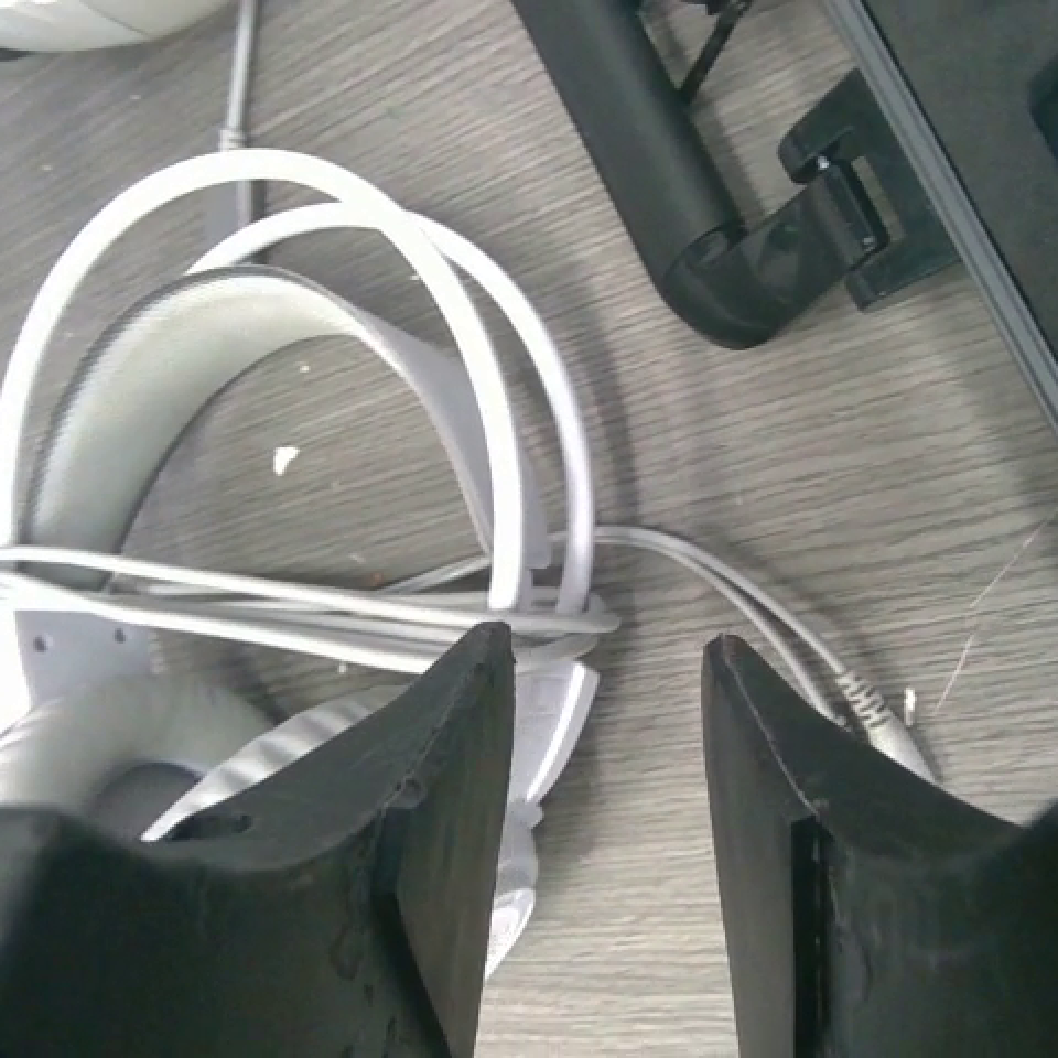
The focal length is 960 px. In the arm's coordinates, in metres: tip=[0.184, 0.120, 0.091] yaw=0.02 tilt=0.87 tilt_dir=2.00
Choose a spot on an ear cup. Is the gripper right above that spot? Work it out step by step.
Ear cup: at (137, 721)
Going straight down, the gripper lands at: (759, 587)
Offset right in the image ≈ -0.150 m
Offset up in the image ≈ -0.037 m
Image right, in the arm's axes = (cos(yaw), sin(yaw)) = (cos(0.02), sin(0.02)) = (1.000, 0.020)
Image up, in the arm's axes = (-sin(yaw), cos(yaw)) = (-0.020, 1.000)
Move = offset right * image right + offset up * image up = -0.150 * (1.000, 0.020) + (-0.037) * (-0.020, 1.000) = (-0.149, -0.040) m
Target = tip + move = (0.184, 0.120) + (-0.149, -0.040) = (0.035, 0.080) m
Distance to move = sqrt((-0.149)^2 + (-0.040)^2) = 0.154 m
Lined up (within 0.02 m)? 0.154 >= 0.02, so no
